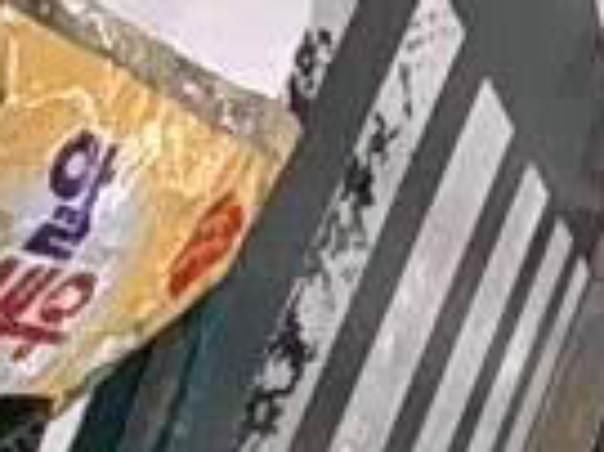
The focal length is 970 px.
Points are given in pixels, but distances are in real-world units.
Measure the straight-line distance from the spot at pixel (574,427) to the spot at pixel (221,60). 22.6 feet.
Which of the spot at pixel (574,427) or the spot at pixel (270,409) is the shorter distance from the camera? The spot at pixel (270,409).
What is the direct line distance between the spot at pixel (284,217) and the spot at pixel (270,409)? 2.0 feet.
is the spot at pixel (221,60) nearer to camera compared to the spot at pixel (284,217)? Yes.
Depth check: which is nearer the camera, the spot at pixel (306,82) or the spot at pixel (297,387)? The spot at pixel (306,82).
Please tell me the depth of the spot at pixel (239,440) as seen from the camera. 8.6 feet.
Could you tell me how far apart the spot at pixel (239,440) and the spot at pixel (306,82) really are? 3.2 feet.
